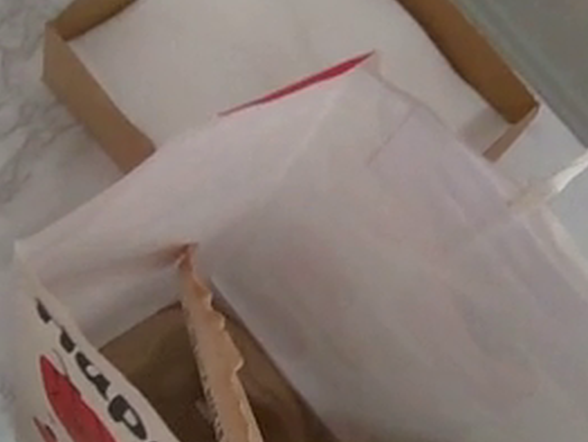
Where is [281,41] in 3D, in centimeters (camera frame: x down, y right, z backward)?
(-10.5, -0.7, -51.6)

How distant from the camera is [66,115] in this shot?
497mm

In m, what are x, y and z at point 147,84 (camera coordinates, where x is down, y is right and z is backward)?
(-0.075, -0.081, -0.488)

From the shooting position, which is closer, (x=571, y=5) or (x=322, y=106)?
(x=322, y=106)

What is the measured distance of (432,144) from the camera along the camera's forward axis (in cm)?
25.1

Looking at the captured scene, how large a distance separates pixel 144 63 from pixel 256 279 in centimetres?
16.9

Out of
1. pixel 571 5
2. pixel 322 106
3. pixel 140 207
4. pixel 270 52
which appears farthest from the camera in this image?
pixel 571 5

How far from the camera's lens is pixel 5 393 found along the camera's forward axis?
43.0 cm

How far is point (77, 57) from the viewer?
0.45 m

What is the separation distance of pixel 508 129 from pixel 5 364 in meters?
0.30

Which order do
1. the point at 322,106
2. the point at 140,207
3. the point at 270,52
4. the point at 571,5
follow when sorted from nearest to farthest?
the point at 140,207 → the point at 322,106 → the point at 270,52 → the point at 571,5

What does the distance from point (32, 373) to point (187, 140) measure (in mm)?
98

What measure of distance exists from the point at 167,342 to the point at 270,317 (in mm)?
57

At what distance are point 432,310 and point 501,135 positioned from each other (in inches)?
9.05

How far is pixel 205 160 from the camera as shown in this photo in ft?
0.77

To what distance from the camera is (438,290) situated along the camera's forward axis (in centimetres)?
29.2

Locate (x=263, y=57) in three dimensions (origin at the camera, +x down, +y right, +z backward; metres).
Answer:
(-0.095, -0.017, -0.510)

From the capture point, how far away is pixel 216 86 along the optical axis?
49.7 cm

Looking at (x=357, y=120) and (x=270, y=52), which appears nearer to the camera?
(x=357, y=120)

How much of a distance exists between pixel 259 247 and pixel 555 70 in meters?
0.37

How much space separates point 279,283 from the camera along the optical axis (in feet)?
1.22

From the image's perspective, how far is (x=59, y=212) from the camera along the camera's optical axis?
0.47 m
